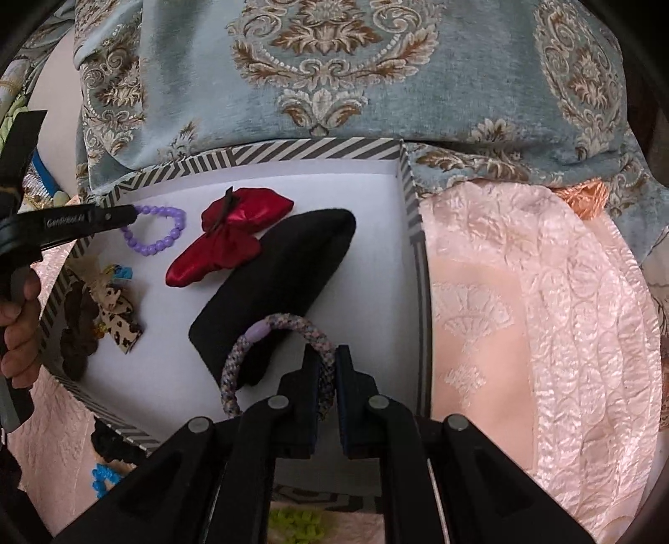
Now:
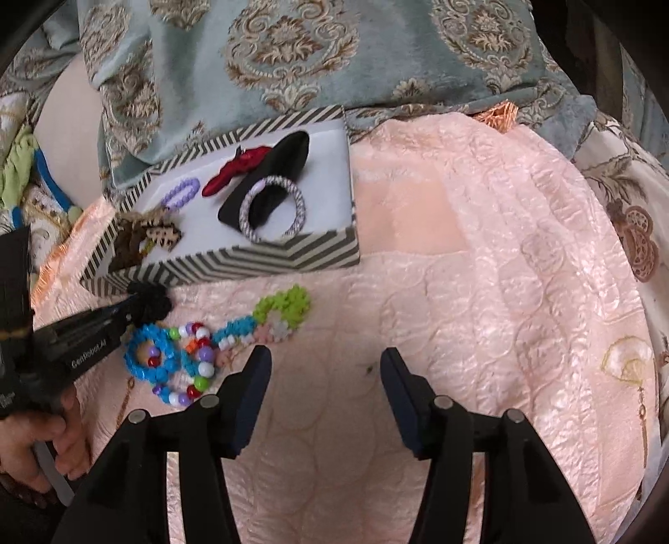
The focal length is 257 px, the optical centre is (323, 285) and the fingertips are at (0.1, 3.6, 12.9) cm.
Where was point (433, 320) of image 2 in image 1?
out of view
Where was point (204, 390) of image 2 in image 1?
out of view
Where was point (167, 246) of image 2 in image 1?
[123, 347]
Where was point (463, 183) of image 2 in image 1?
[548, 323]
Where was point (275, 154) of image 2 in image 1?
[286, 247]
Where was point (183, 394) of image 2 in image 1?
out of view
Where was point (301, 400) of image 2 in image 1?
out of view
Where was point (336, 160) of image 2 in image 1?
[385, 244]
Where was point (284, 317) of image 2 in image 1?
[286, 530]
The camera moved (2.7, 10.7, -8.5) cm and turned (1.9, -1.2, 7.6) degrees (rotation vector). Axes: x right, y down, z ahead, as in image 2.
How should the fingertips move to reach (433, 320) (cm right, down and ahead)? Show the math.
Same point in image 1: out of view, so can't triangulate
Depth by eye ≈ 13.6 cm
Right of the camera ≈ 6.3 cm
Down from the camera ≈ 2.0 cm
Offset = (right, down, depth) − fingertips = (6.3, 2.0, 13.6) − (0.1, 3.6, 12.9) = (6.2, -1.6, 0.7) cm
If I closed now, would that point be between the fingertips? no
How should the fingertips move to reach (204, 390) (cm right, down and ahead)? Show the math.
Same point in image 1: out of view, so can't triangulate
Depth by eye ≈ 13.3 cm
Right of the camera ≈ -7.1 cm
Down from the camera ≈ 6.2 cm
Offset = (right, down, depth) − fingertips = (-7.1, 6.2, 13.3) − (0.1, 3.6, 12.9) = (-7.2, 2.6, 0.4) cm
If I closed now, would that point be between the fingertips? no
